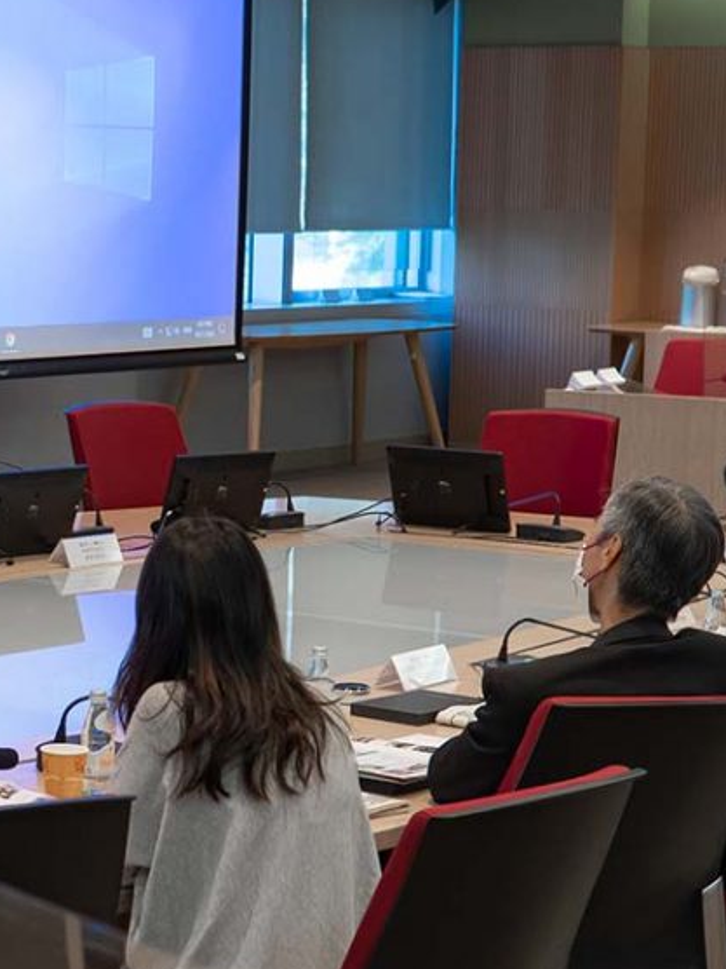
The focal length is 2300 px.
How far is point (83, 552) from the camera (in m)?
6.137
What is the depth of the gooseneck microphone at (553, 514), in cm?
661.7
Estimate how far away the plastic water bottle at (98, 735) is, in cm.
369.5
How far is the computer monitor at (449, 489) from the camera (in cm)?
677.7
